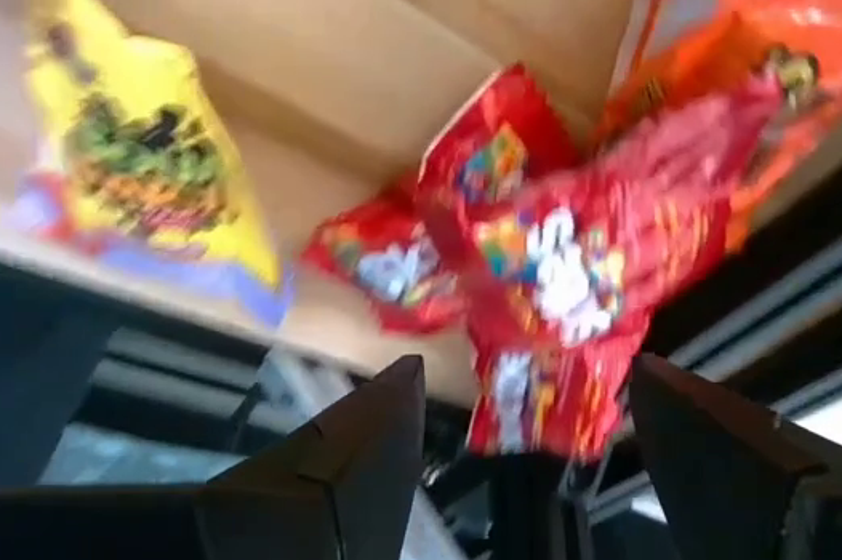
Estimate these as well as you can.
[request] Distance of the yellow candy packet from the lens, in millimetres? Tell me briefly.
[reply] Roughly 122 mm from the viewpoint.
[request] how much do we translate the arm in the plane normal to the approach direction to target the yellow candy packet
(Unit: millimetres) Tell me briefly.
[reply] About 94 mm left and 33 mm up.
